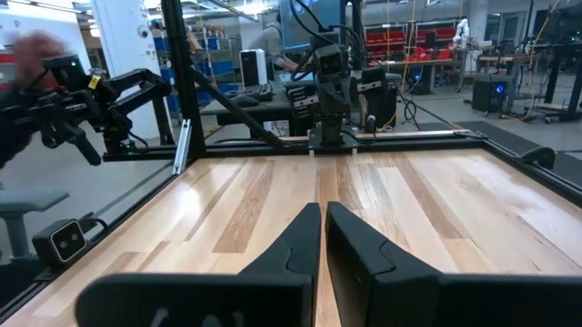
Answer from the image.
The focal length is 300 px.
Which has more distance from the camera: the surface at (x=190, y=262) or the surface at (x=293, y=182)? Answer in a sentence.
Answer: I think the surface at (x=293, y=182).
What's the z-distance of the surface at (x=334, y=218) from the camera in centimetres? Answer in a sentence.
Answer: I'd say 9.0 cm.
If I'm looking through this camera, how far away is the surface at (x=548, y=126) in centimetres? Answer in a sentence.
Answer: The depth is 357.9 cm.
